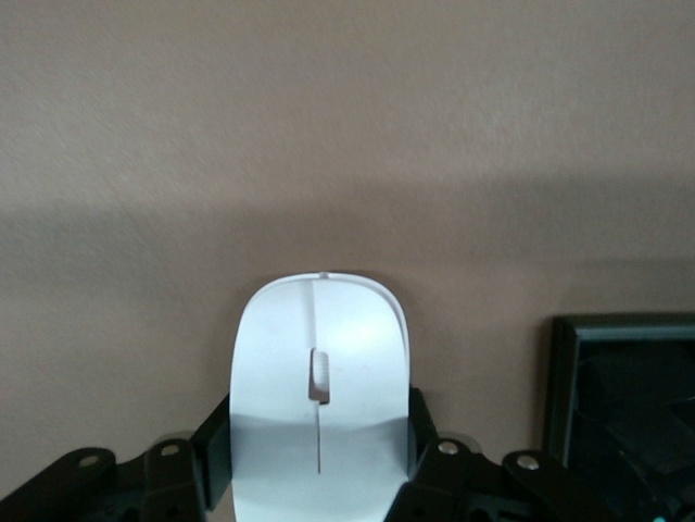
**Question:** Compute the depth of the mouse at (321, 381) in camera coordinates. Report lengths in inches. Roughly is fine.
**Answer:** ~6 in

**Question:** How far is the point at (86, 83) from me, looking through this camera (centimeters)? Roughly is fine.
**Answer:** ~13 cm

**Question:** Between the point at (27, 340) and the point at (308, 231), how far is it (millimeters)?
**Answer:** ~108 mm

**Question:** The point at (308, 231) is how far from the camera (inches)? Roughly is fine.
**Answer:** ~6 in

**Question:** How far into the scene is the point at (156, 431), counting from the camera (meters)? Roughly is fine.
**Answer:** ~0.15 m

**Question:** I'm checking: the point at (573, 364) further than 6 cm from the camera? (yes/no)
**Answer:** yes

